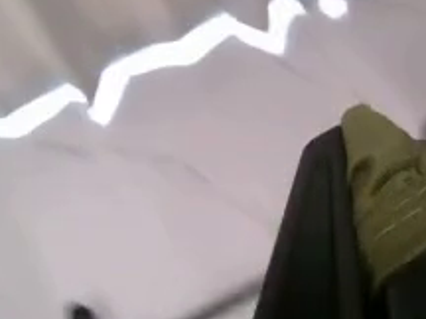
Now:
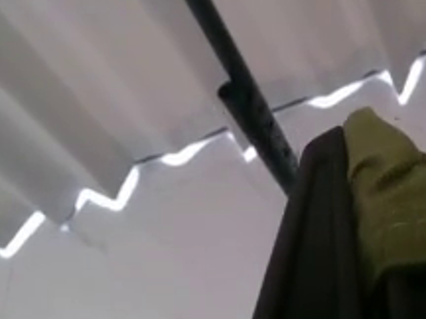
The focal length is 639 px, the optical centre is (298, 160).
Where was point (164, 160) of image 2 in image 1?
out of view
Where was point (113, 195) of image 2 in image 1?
out of view
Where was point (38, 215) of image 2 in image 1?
out of view
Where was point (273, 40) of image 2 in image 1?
out of view
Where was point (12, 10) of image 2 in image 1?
out of view
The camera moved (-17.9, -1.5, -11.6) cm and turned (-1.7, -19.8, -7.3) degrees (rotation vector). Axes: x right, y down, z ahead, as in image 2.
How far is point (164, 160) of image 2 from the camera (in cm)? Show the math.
Match in image 1: out of view, so can't triangulate
Estimated depth: about 172.9 cm
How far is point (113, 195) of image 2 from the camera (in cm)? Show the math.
Match in image 1: out of view, so can't triangulate
Estimated depth: about 169.4 cm
